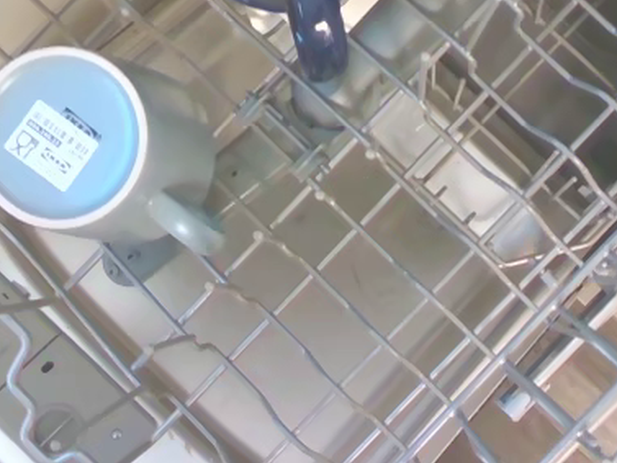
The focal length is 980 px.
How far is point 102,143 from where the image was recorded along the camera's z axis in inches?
15.89

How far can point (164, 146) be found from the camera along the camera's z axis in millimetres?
411

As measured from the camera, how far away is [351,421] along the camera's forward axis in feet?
2.48

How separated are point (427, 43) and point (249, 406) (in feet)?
1.20

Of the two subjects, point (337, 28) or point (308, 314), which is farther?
point (308, 314)

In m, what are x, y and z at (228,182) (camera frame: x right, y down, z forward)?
(-0.042, -0.026, 0.511)

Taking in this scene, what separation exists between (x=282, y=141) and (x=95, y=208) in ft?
0.40

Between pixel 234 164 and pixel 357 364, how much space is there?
11.43 inches

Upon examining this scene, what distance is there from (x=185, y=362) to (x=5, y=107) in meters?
0.39

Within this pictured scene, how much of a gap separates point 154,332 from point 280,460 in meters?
0.14

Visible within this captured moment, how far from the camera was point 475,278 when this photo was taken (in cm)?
78.2

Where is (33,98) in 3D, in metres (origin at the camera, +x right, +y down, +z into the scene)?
(-0.113, -0.055, 0.407)

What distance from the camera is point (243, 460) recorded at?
2.461 feet

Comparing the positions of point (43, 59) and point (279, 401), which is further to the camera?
point (279, 401)

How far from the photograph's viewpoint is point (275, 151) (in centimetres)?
50.0

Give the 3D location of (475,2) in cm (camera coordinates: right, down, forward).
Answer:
(8.3, -11.4, 48.6)

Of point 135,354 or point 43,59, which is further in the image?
point 135,354

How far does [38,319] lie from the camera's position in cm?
72.1

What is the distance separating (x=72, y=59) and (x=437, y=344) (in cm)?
45.1

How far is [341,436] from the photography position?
75.6 cm

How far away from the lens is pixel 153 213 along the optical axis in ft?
1.38
